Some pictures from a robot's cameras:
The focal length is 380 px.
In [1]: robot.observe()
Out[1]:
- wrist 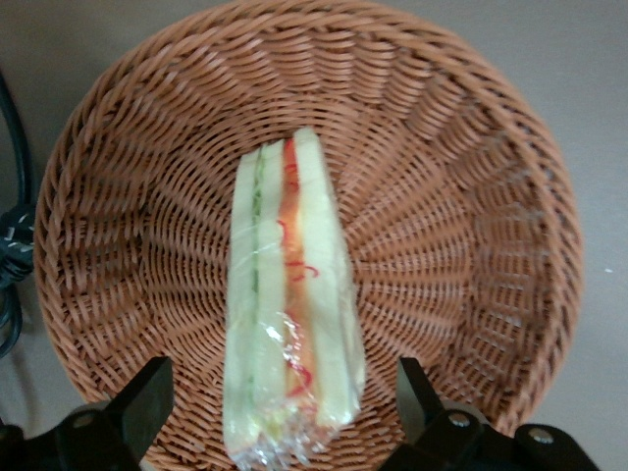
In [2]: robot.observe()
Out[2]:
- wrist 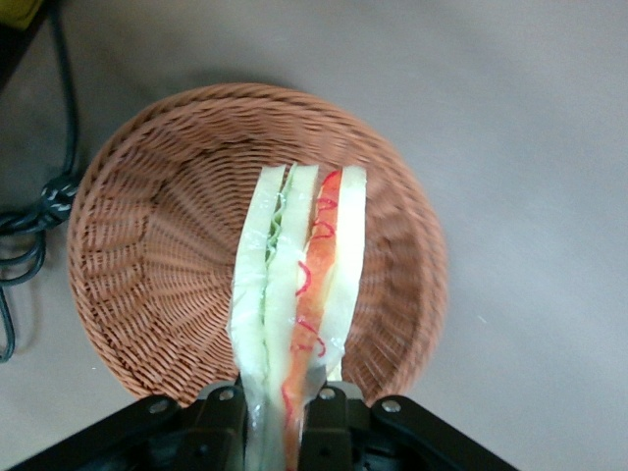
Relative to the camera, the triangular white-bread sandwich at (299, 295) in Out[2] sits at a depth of 12.6 cm.
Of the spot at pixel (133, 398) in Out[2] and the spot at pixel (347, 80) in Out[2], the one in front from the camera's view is the spot at pixel (347, 80) in Out[2].
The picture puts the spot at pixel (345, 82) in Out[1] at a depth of 20.6 cm.
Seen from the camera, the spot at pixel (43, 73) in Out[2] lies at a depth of 31.9 cm.
